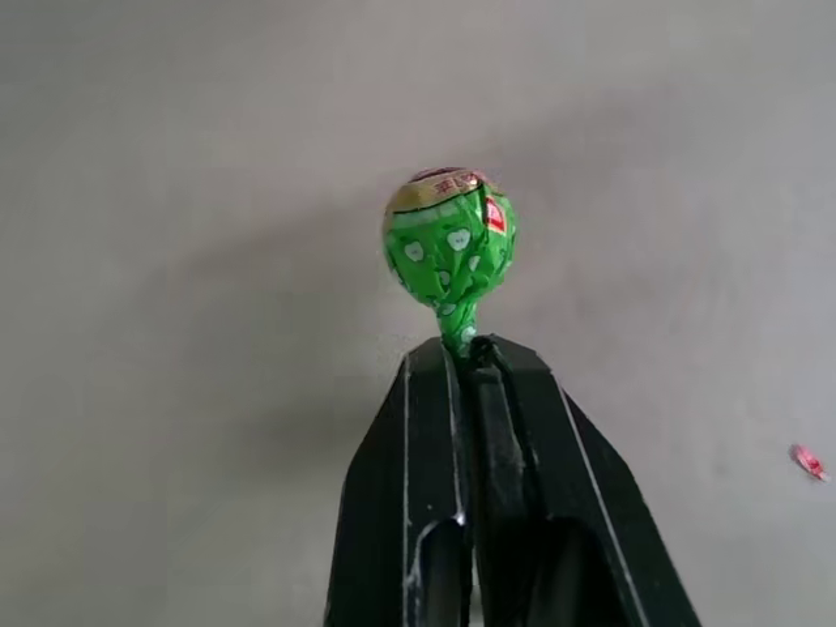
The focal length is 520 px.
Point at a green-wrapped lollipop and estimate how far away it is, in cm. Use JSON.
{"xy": [451, 222], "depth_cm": 8.6}
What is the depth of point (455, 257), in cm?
8.7
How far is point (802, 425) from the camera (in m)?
0.119
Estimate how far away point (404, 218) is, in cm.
8.9
